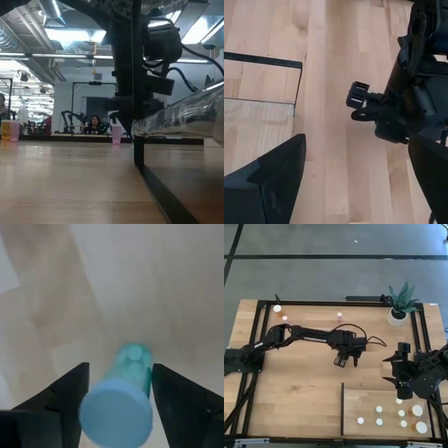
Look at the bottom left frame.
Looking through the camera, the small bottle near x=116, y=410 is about 73 millimetres away.
